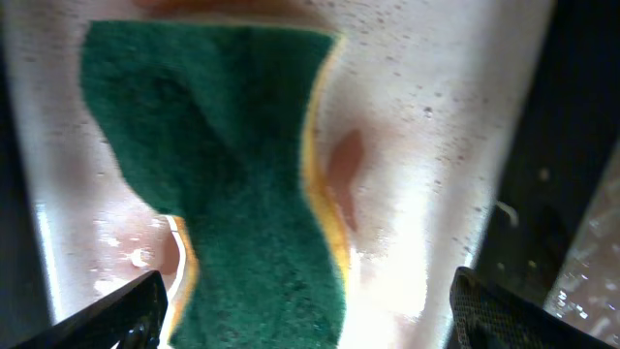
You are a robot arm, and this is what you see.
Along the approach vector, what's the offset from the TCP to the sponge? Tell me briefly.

0.015 meters from the fingertips.

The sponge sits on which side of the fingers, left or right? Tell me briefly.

Left, I think.

